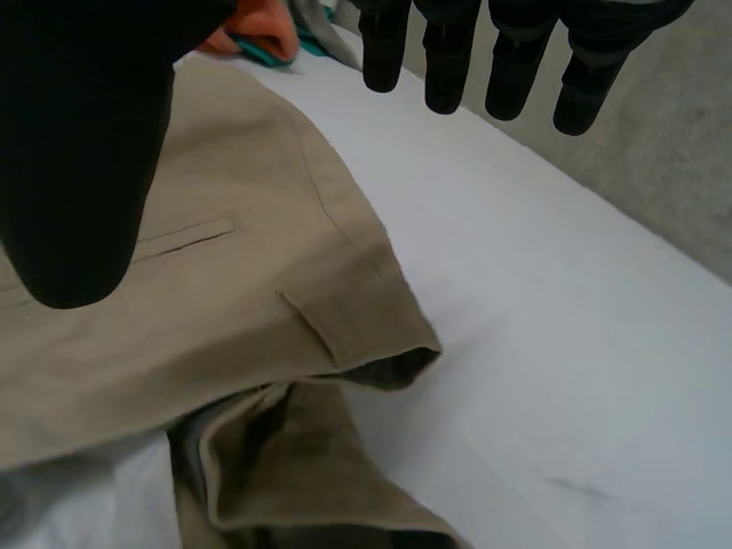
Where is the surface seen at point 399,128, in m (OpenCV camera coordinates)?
(0.049, -0.183, 0.579)

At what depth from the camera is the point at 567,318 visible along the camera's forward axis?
1.224ft

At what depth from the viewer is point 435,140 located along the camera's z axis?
0.60 m

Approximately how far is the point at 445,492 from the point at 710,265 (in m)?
0.58

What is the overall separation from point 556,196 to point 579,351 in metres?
0.32

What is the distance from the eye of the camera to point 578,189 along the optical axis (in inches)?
25.88

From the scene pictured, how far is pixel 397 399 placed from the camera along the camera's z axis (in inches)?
10.06

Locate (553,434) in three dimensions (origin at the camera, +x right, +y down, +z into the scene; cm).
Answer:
(11.7, 10.0, 27.4)

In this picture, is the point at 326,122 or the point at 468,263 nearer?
the point at 468,263

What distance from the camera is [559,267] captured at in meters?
0.44

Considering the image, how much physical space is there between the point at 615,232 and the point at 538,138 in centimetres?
21.8

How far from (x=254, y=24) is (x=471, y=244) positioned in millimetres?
356

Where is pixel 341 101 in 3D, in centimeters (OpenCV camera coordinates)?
(-2.6, -21.8, 58.0)

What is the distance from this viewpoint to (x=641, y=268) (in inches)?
20.21

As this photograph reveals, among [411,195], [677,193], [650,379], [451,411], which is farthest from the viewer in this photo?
[677,193]

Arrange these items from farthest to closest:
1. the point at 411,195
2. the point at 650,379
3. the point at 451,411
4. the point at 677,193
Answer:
the point at 677,193 → the point at 411,195 → the point at 650,379 → the point at 451,411

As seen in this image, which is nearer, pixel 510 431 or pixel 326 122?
pixel 510 431

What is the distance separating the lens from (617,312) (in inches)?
16.19

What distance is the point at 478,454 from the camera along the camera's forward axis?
24.6 centimetres

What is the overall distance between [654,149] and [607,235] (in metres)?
0.16

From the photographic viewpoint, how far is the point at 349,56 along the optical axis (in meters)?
0.69

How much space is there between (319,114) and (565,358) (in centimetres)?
37.2

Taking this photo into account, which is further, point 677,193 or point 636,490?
point 677,193
